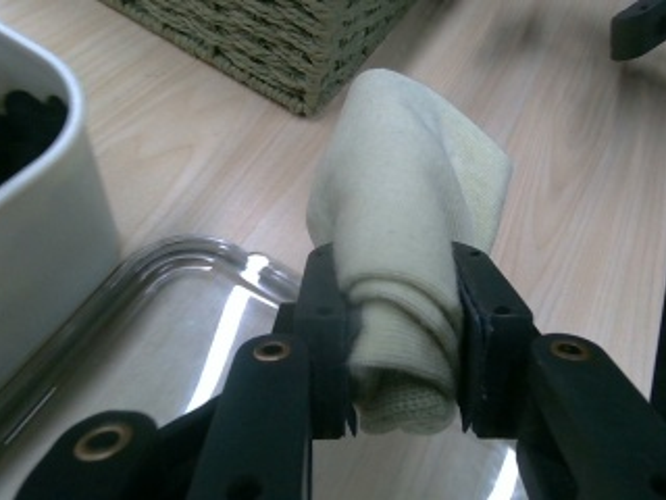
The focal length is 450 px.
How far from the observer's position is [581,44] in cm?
31.2

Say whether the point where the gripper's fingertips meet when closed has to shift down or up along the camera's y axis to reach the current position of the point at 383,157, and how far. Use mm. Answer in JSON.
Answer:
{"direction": "up", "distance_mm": 27}

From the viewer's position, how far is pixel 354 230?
9.0 centimetres

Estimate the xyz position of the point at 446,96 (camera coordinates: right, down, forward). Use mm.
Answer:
(66, -89, 259)

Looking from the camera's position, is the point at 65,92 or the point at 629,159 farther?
the point at 629,159

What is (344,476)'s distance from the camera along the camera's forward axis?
157 mm

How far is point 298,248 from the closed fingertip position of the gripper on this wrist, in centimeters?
8.8

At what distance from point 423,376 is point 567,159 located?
0.749 feet

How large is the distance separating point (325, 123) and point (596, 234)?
0.154 metres

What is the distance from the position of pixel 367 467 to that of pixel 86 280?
0.119 m

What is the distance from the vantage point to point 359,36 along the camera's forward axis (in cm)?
22.7

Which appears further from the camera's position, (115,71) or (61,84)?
(115,71)

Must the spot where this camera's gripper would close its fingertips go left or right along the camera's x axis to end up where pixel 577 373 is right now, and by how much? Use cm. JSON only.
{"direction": "right", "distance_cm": 2.0}

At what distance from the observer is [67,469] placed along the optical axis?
5.2 cm

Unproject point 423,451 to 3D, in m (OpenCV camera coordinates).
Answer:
(0.034, 0.075, 0.166)

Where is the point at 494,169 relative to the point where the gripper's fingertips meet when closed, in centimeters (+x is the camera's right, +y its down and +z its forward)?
(2.9, -2.9, 0.5)

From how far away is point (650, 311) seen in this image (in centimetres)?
21.8

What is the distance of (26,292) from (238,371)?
0.331ft

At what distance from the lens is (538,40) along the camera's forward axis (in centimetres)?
30.3

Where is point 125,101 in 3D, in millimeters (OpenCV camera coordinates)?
(-97, -70, 214)

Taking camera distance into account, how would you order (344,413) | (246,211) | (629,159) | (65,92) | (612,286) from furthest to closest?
(629,159) → (612,286) → (246,211) → (65,92) → (344,413)

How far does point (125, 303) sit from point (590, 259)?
0.216 m

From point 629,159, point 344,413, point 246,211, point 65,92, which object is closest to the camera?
point 344,413

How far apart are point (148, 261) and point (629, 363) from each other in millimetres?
215

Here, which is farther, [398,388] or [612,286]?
[612,286]

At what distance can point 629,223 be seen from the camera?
0.242 metres

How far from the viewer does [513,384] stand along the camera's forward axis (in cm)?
7.2
